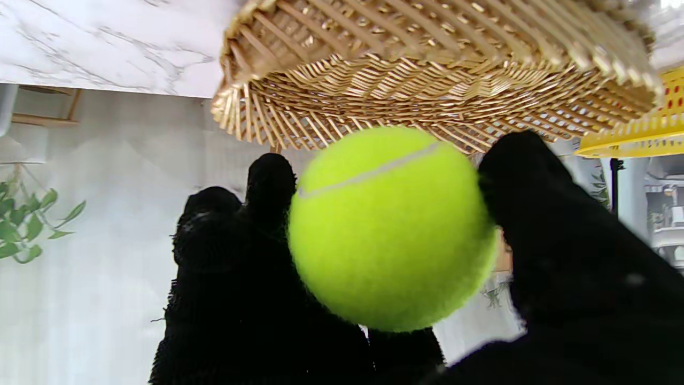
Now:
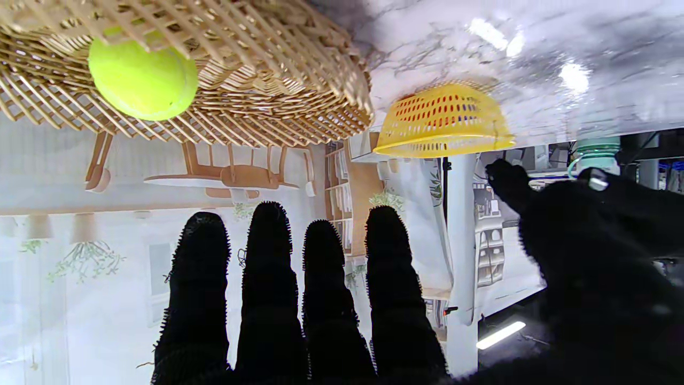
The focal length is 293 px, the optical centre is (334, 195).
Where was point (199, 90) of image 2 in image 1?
[393, 102]
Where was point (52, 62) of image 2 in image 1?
[289, 90]
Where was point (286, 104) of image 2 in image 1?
[481, 106]
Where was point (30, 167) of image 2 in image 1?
[227, 181]
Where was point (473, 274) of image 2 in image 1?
hidden
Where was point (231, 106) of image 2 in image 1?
[420, 115]
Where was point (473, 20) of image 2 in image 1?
out of view
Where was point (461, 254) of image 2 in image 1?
hidden
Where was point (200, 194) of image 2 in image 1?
hidden
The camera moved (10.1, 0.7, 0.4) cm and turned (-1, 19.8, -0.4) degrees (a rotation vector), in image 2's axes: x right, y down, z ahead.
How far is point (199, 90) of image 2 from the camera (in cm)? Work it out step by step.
Match in image 1: (393, 102)
Lens distortion: small
Without the rotation = (393, 102) rotated by (1, -19.8, 0.4) degrees = (291, 97)
Shift in x = 291 - 199 = 92 px
Pixels from centre = 291 - 334 = -43 px
Depth = (focal length * move right - pixels from centre * move ahead) / shift = (293 * 10.1 - (-43) * 0.4) / 92 = (2959.3 - (-17.2)) / 92 = 2976.5 / 92 = 32.4 cm
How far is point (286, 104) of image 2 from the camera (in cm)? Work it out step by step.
Match in image 1: (481, 106)
Lens distortion: small
Without the rotation = (481, 106) rotated by (1, -19.8, 0.4) degrees = (370, 110)
Shift in x = 370 - 286 = 84 px
Pixels from centre = 370 - 334 = 36 px
Depth = (focal length * move right - pixels from centre * move ahead) / shift = (293 * 10.1 - 36 * 0.4) / 84 = (2959.3 - 14.4) / 84 = 2944.9 / 84 = 35.1 cm
